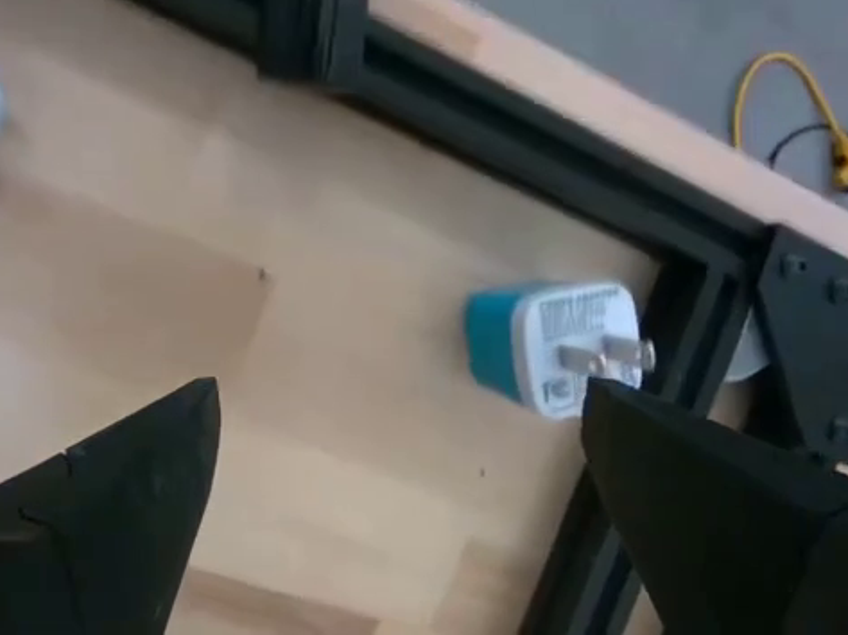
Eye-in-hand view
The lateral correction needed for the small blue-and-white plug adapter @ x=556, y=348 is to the right.
